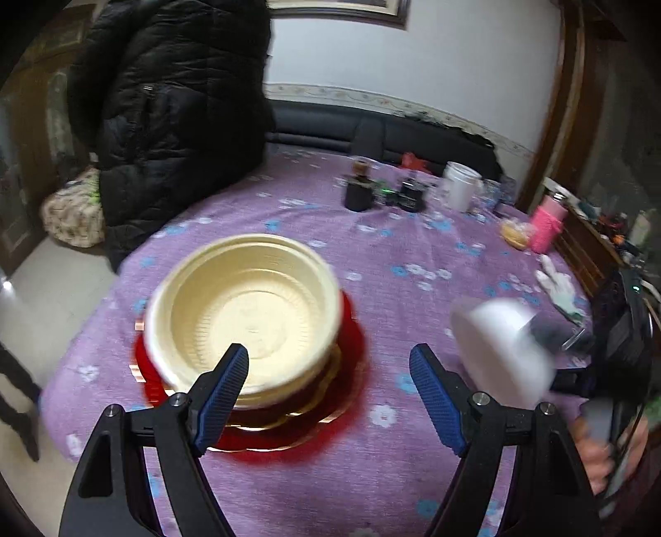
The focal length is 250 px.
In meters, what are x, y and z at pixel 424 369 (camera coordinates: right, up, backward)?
(0.039, -0.037, -0.093)

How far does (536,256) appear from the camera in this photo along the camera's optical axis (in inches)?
18.63

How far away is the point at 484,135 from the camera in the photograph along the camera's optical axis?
1.356 meters

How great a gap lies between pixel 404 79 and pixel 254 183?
150.2cm

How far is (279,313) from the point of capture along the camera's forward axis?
0.722ft

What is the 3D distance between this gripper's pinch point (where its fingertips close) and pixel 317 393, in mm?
76

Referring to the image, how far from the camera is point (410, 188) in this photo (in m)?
0.485

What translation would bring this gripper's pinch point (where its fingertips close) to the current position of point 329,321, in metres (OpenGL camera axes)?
(0.000, 0.005, -0.045)

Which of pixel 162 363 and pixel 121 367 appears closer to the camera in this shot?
pixel 162 363

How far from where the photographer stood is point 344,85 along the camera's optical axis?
1.348m

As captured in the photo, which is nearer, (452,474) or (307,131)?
(452,474)

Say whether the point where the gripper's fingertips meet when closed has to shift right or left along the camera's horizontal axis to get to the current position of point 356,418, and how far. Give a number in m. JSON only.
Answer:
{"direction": "right", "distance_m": 0.024}

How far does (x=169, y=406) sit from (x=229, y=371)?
0.029 meters

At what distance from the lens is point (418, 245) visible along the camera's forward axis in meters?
0.411

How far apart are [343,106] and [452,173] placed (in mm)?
1267

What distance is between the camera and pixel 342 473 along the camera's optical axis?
6.25 inches

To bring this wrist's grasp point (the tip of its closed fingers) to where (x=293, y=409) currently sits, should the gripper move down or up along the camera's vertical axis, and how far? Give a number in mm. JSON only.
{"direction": "down", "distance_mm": 64}

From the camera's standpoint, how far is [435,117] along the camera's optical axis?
1374 mm

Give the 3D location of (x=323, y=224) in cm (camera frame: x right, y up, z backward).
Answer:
(-1.1, 9.1, -42.0)

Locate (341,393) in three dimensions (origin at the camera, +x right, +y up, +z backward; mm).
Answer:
(9, -87, -178)

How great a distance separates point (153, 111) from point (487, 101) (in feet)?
6.351

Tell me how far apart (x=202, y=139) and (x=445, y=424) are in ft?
1.522

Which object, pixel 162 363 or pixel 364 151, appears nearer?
pixel 162 363

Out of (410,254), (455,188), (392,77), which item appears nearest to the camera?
(410,254)

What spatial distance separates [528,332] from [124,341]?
0.362 meters

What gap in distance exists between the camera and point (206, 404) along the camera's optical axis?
6.9 cm

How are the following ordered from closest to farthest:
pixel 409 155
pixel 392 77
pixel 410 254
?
pixel 410 254 < pixel 409 155 < pixel 392 77
